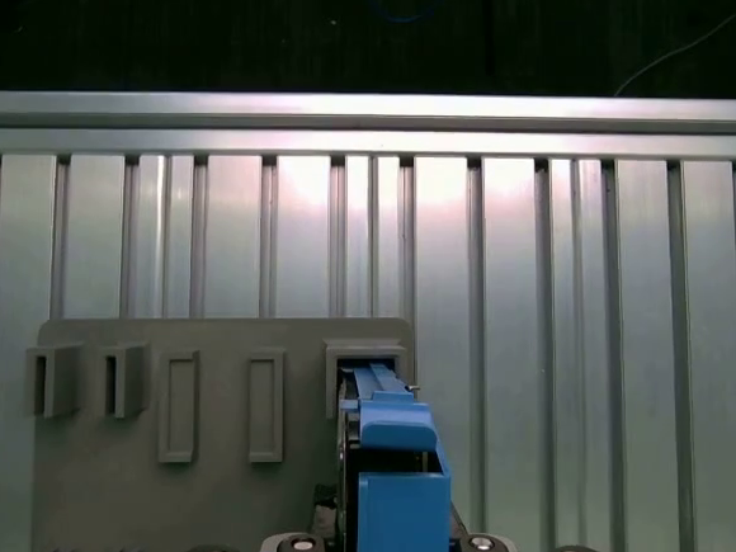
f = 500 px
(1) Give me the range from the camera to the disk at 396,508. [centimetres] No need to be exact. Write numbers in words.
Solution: eleven centimetres
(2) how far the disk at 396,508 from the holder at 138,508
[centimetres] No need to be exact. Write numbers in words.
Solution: twenty-two centimetres
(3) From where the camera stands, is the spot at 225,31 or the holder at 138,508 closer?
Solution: the holder at 138,508
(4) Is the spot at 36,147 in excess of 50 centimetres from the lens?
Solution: no
